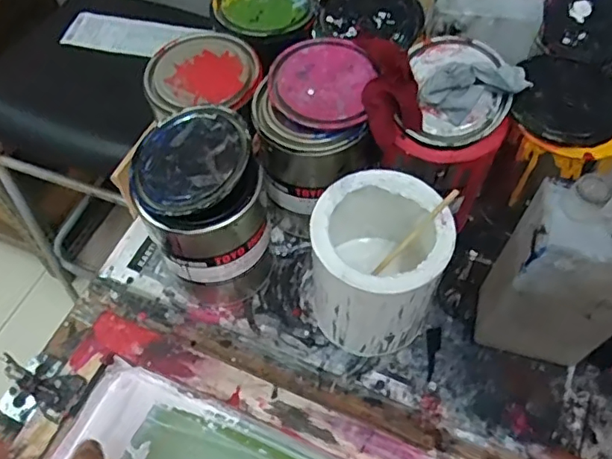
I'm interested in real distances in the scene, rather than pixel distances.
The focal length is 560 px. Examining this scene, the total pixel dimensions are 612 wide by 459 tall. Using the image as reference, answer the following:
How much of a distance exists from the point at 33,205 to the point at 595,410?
1151 millimetres

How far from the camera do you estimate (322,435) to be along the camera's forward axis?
43.0 cm

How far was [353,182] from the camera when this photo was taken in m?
0.458

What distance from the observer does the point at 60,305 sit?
1.340 metres

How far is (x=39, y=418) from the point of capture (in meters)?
0.462

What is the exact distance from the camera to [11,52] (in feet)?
3.538

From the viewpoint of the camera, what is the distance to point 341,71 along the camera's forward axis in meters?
0.499

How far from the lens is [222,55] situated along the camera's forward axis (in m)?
0.531

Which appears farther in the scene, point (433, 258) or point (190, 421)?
point (190, 421)

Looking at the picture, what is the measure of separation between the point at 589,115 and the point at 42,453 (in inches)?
20.92

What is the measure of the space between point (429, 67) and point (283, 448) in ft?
1.142

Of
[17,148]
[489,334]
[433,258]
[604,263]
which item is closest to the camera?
[604,263]

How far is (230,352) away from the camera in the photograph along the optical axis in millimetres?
532

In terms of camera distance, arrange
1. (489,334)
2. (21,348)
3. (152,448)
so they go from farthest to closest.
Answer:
(21,348)
(489,334)
(152,448)

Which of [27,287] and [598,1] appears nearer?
[598,1]

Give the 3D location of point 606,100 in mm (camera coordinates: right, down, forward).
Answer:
(263, -113, 492)

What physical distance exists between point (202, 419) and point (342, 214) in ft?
0.722

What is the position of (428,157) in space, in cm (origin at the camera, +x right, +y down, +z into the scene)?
(10.3, -6.1, 47.3)

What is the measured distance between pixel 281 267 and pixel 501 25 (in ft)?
0.999

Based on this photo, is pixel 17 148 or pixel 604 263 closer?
pixel 604 263

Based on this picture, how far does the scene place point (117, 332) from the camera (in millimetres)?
497

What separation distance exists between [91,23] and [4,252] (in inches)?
30.96

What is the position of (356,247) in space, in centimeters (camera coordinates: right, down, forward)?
(4.9, 1.8, 54.3)
